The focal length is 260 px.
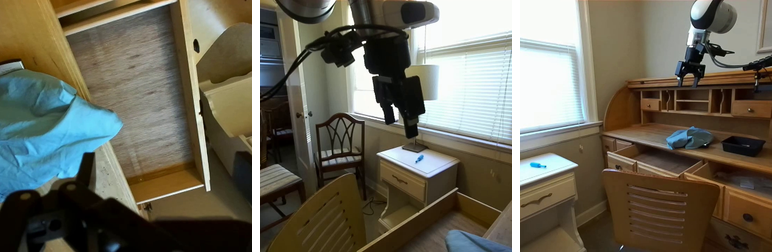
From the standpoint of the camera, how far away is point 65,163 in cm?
49.3

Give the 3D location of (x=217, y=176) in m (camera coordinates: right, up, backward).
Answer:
(0.412, -0.226, -1.169)

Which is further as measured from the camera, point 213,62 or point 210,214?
point 213,62

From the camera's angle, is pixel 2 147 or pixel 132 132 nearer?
pixel 2 147

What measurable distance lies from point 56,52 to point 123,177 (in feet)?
1.09

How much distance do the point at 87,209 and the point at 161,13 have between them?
52.9cm

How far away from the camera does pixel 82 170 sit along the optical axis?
130 millimetres

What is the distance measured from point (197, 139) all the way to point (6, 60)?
462 millimetres

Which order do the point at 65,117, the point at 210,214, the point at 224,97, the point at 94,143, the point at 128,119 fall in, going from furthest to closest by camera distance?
the point at 224,97
the point at 210,214
the point at 128,119
the point at 94,143
the point at 65,117

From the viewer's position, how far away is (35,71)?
0.43m

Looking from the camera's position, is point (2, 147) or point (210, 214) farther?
point (210, 214)

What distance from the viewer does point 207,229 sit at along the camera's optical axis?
91 mm

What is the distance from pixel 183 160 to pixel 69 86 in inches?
17.81

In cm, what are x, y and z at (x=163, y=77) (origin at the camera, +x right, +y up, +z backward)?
(9.1, 11.7, -62.0)

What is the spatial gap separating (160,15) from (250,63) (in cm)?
88.5

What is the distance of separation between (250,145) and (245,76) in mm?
450

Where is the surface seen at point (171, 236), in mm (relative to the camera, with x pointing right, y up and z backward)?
(14, -33, -77)

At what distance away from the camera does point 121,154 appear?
732mm

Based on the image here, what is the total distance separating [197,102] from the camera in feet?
1.87

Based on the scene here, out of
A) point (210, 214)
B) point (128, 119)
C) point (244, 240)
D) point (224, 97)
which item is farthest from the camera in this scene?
point (224, 97)

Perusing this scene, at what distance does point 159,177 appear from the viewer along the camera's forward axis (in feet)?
2.52

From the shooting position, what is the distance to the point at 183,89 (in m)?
0.64

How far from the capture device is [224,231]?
90 millimetres
